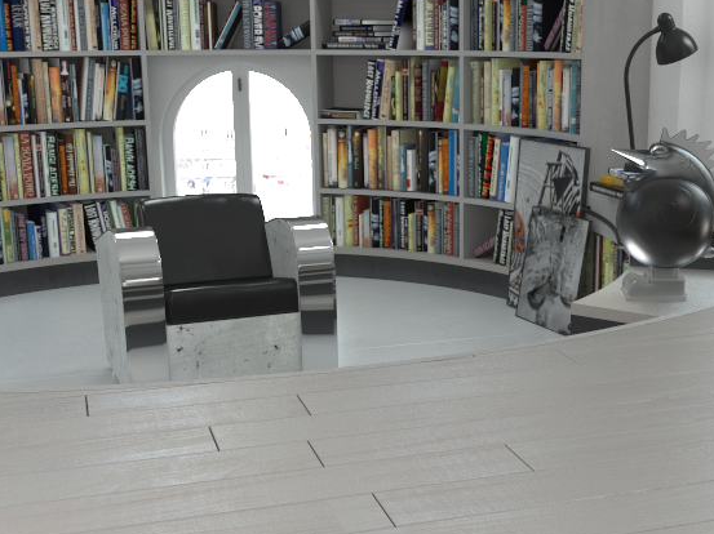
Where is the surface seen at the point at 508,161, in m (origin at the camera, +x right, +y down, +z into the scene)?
(0.78, -0.54, 5.90)

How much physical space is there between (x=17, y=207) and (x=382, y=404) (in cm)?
486

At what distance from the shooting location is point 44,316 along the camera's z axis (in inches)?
230

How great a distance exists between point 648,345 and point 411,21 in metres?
4.08

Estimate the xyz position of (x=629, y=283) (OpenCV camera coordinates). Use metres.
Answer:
(0.90, 0.05, 3.71)

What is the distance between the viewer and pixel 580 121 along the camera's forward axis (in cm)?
527

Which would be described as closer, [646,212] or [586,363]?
[586,363]

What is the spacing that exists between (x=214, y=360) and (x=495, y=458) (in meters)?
2.64

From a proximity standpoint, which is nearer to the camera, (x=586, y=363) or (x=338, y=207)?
(x=586, y=363)

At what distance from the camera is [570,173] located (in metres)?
5.33

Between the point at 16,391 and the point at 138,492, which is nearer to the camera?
the point at 138,492

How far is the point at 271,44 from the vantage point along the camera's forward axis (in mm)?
6464

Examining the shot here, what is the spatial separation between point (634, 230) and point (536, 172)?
2001 mm

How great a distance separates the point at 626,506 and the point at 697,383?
2.14ft

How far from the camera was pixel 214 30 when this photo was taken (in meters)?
6.60

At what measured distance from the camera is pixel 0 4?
6.14m

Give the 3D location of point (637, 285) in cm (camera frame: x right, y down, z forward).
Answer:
(91, 6, 368)

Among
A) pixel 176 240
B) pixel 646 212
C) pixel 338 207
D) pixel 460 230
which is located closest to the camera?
pixel 646 212

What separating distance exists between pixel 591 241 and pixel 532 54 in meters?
0.99

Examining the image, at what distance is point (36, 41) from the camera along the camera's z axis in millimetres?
6270

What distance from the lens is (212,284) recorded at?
4.47m

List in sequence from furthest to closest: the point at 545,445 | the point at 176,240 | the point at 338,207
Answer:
the point at 338,207 > the point at 176,240 > the point at 545,445

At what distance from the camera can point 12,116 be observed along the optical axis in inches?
245
